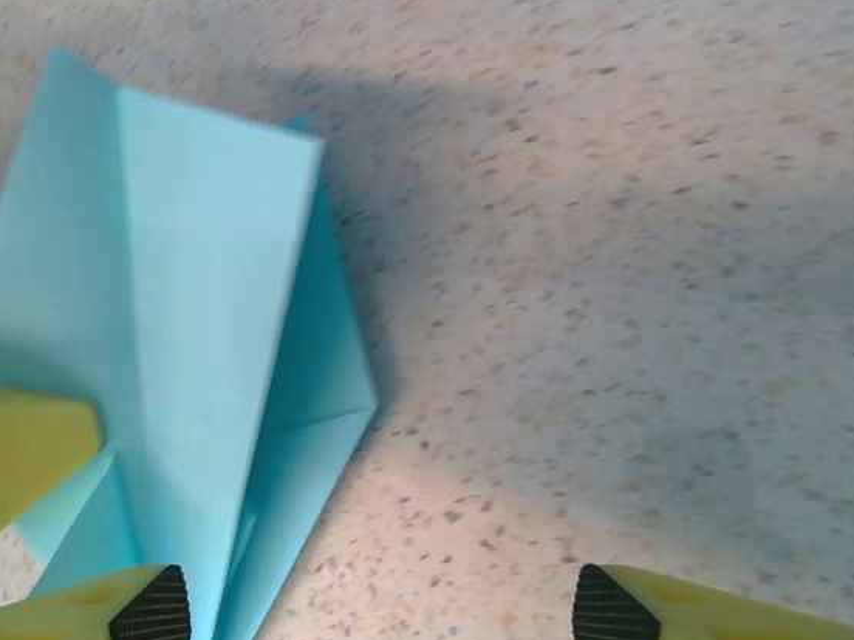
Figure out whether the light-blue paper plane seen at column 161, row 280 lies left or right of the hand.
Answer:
It's left for the light-blue paper plane seen at column 161, row 280.
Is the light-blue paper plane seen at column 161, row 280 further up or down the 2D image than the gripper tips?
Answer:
In the 2D image, the light-blue paper plane seen at column 161, row 280 appears further up.
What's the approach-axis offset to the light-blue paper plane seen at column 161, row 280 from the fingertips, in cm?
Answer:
8.5 centimetres in the pointing direction.
